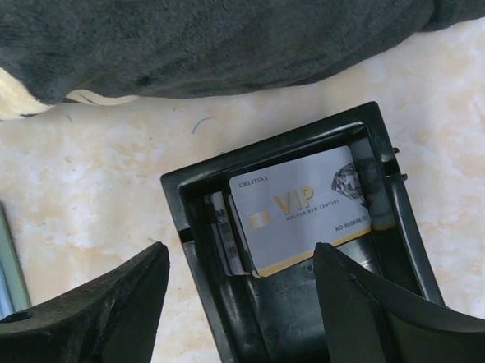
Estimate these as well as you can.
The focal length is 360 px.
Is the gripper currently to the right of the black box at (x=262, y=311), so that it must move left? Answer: No
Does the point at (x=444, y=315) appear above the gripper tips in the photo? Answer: No.
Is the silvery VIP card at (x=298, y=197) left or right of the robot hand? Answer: The answer is right.
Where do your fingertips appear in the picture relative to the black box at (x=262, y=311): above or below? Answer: The fingertips appear above the black box at (x=262, y=311) in the picture.
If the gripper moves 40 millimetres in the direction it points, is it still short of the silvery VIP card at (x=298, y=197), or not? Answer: Yes
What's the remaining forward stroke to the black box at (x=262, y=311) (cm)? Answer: Looks like 2.7 centimetres.
